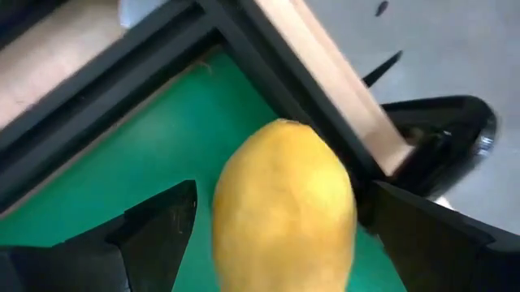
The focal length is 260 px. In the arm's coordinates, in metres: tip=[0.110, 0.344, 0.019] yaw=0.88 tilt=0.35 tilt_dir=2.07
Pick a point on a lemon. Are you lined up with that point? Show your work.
Lemon: pixel (283, 212)
Where the gripper would land: (285, 194)
Gap right in the picture ≈ -0.006 m
Gap up in the picture ≈ -0.001 m
Picture right, in the arm's axes = (cos(yaw), sin(yaw)) = (cos(0.88), sin(0.88)) = (0.637, 0.771)
Picture up, in the arm's axes = (-sin(yaw), cos(yaw)) = (-0.771, 0.637)
Move = gap right × picture right + gap up × picture up = -0.006 × (0.637, 0.771) + (-0.001) × (-0.771, 0.637) = (-0.003, -0.005) m
Goal = tip + move = (0.110, 0.344) + (-0.003, -0.005) = (0.107, 0.339) m
Distance to move = √((-0.003)² + (-0.005)²) = 0.006 m
Lined up (within 0.02 m)? 0.006 < 0.02, so yes
